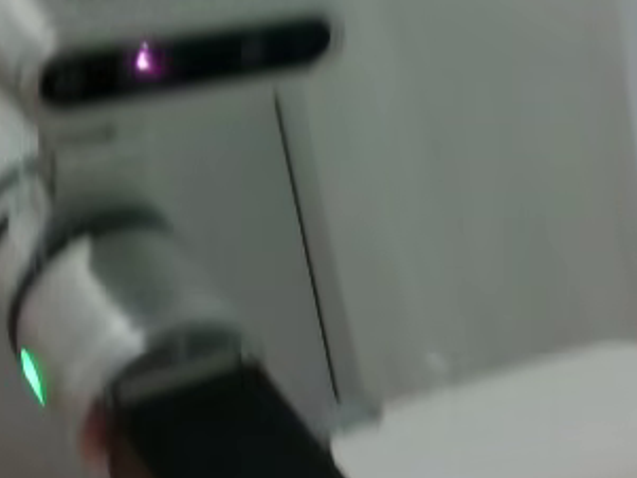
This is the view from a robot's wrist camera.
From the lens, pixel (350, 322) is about 171.1 cm away.
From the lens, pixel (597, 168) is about 102.6 cm away.
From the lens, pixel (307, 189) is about 174.8 cm away.
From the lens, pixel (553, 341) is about 116.8 cm away.
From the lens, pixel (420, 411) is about 83.3 cm away.
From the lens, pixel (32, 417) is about 184.0 cm away.
